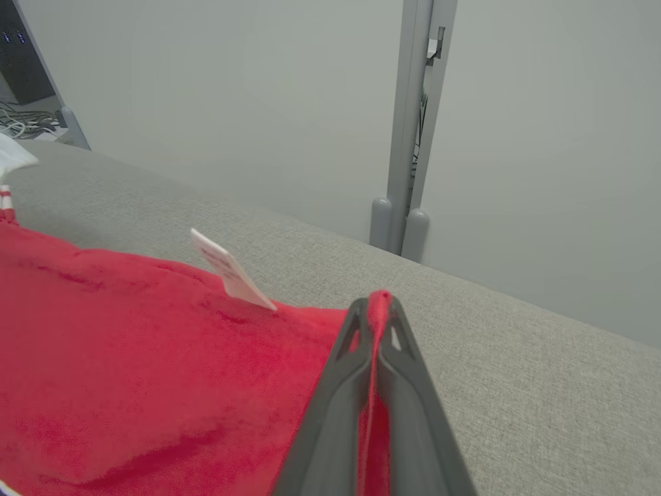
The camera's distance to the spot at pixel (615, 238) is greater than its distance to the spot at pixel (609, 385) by 23.8 cm.
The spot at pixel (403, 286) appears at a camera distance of 27.3 cm.
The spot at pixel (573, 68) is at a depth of 37.2 cm.
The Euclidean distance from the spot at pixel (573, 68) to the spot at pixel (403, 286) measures 34.1 cm.
